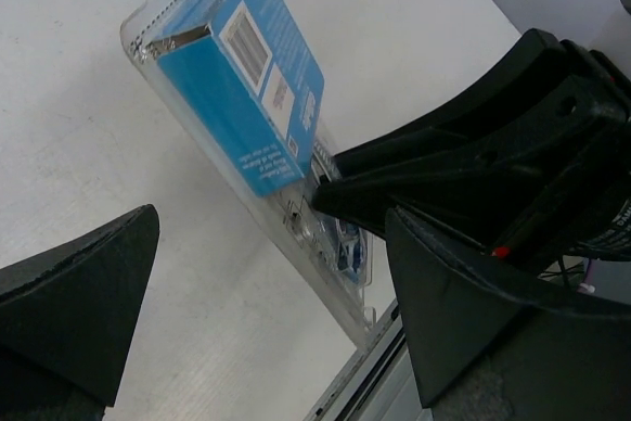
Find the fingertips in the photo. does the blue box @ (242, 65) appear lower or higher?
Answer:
higher
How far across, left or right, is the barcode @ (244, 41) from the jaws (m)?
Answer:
0.011 meters left
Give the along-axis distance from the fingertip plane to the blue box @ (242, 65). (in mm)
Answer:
34 millimeters
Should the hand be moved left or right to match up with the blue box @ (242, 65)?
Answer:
left
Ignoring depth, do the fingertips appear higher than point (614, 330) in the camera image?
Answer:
yes
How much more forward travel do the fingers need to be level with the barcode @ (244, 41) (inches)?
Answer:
1.8 inches
